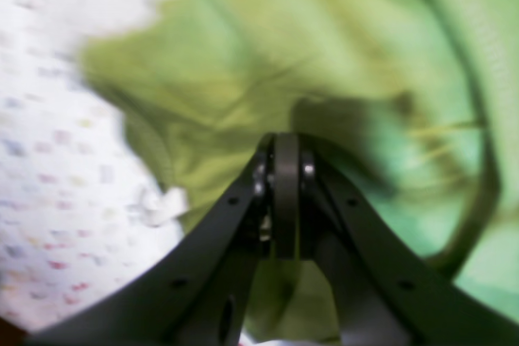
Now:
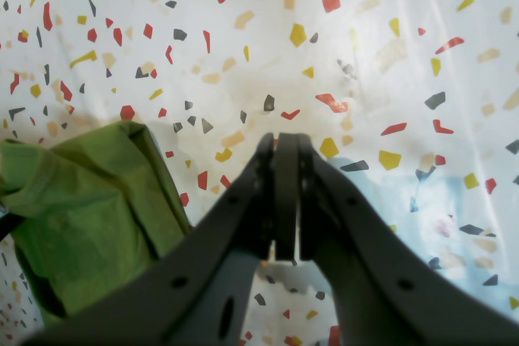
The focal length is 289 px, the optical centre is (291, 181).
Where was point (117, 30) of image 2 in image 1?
out of view
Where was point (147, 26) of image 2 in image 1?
out of view
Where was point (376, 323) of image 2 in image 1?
on the gripper
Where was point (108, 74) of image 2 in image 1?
out of view
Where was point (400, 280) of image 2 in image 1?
on the gripper
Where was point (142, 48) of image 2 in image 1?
out of view
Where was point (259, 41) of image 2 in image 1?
out of view
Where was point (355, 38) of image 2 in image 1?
out of view
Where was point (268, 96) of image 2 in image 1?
out of view
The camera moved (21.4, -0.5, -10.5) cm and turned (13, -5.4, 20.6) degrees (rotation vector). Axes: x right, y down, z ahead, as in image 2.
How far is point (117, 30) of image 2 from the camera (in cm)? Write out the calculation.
Match in image 1: out of view, so can't triangulate
Depth ≈ 21.0 cm
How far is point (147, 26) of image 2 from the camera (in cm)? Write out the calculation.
Match in image 1: out of view, so can't triangulate
Depth ≈ 20.2 cm
